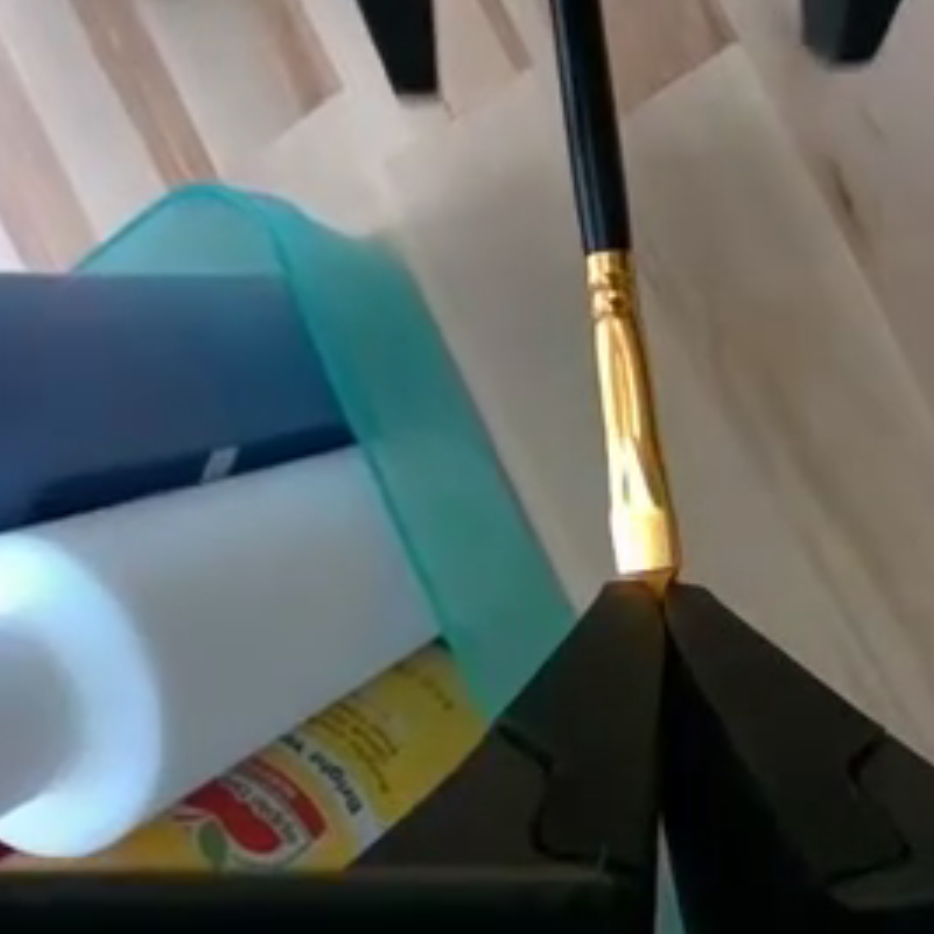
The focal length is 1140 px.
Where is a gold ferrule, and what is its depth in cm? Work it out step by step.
Pixel: (641, 519)
Endpoints: (610, 254), (651, 581)
Size in the image = √((651 - 610)² + (581 - 254)²) = 330 px
Physical size ≈ 3.1 cm
Depth = focal length · physical size / size in the image = 1140 · 3.1 / 330 = 10.7 cm
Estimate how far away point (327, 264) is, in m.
0.239
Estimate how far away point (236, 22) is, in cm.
29.4
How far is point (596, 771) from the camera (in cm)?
6.9
